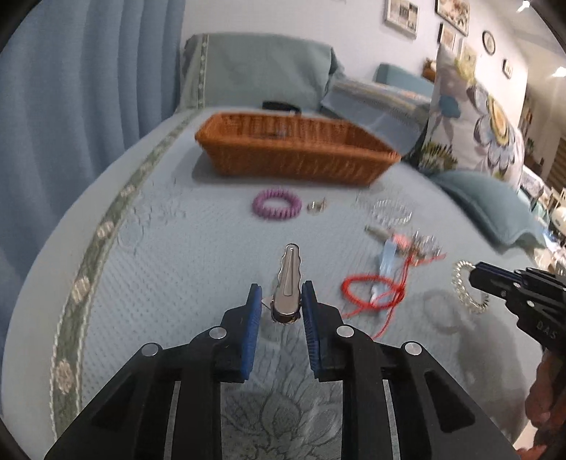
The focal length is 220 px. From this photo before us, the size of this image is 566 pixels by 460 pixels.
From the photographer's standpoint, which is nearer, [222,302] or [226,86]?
[222,302]

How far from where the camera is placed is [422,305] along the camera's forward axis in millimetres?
165

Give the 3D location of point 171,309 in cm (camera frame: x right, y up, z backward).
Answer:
(-8.2, -5.8, -14.1)

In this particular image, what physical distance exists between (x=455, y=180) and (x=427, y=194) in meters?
0.146

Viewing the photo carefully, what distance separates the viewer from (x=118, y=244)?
0.602 ft

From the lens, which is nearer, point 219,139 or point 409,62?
point 219,139

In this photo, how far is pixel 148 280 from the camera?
15.8 centimetres

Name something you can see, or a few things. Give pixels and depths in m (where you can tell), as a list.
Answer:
- small ring charm (316,206)
- red cord (370,290)
- silver hair clip (288,283): 0.126 m
- wicker basket (294,148): 0.250 m
- clear bead bracelet (391,211)
- purple coil tie (276,205)

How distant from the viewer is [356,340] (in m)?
0.067

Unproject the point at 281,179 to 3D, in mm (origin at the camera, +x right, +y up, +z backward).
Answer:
(-2, 71, -309)

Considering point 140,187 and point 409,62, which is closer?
point 140,187

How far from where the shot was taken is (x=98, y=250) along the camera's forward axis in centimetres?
17.3

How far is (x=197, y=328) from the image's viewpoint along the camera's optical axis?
134 millimetres

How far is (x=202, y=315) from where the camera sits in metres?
0.142

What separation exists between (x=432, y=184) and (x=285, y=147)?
1.357 feet

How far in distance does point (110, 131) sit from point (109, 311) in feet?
1.830

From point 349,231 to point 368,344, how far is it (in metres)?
0.179

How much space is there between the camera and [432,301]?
0.170 metres
